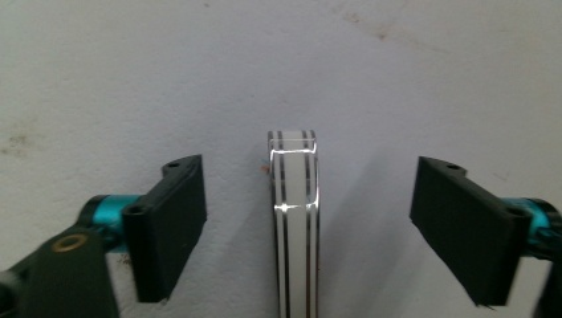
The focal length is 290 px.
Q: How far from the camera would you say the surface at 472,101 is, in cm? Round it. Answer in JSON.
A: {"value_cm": 14}
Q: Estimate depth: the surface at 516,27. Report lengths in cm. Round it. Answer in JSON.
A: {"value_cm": 15}
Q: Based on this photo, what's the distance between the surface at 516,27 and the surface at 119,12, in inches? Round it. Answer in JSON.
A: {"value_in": 8}
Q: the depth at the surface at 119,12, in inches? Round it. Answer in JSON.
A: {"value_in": 5}
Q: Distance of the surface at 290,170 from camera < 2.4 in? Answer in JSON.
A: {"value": false}
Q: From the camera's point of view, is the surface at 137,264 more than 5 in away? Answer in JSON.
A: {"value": false}
